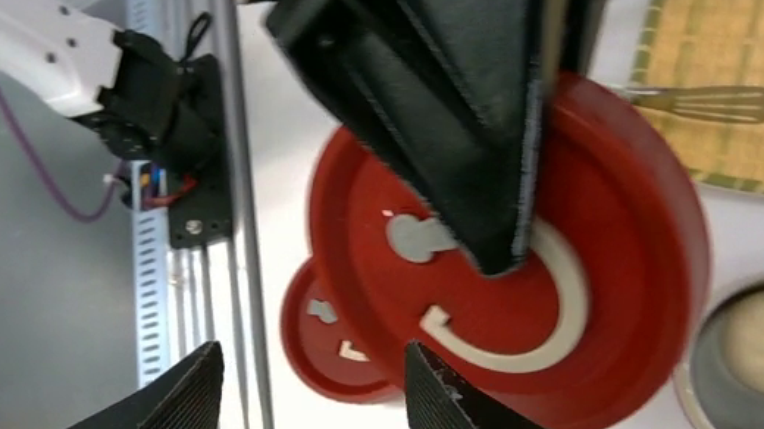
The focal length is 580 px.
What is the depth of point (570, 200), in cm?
14.4
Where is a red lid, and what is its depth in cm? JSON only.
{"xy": [620, 228], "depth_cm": 13.8}
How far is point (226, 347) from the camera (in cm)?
51.0
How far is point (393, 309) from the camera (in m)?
0.197
